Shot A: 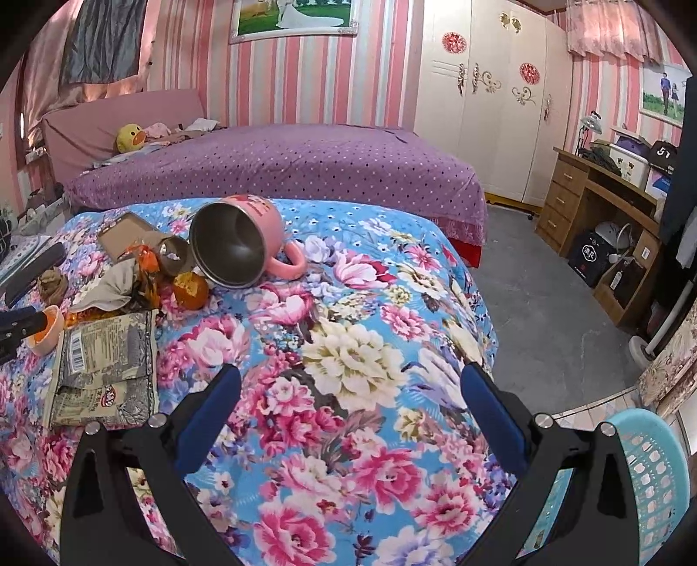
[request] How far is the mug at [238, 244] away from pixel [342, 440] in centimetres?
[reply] I get 20 cm.
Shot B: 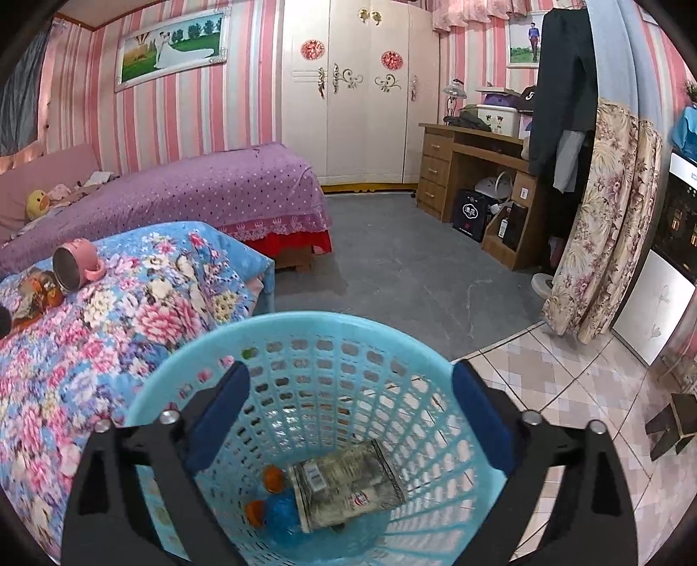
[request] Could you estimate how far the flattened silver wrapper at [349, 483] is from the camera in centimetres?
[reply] 24 cm, roughly.
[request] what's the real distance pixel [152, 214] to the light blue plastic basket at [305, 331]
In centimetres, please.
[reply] I get 97 cm.
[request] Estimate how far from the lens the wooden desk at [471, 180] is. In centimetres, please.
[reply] Around 171 cm.
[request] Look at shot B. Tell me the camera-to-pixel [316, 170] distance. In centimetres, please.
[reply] 224 cm or so.
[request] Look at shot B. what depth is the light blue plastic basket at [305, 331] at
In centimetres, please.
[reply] It's about 23 cm away.
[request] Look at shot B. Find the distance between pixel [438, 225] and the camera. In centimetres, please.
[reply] Depth: 182 cm.
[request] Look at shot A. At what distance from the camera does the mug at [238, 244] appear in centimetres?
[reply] It's roughly 24 cm from the lens.
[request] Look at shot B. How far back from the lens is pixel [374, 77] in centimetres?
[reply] Pixel [374, 77] sits about 189 cm away.
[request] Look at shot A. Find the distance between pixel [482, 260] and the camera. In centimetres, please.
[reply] Approximately 129 cm.
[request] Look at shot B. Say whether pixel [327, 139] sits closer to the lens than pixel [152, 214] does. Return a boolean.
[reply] False
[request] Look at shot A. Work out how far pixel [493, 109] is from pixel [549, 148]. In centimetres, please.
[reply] Just about 70 cm.
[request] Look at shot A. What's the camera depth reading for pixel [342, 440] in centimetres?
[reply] Its depth is about 13 cm.
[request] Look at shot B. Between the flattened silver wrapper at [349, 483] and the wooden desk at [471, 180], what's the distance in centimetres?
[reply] I get 198 cm.
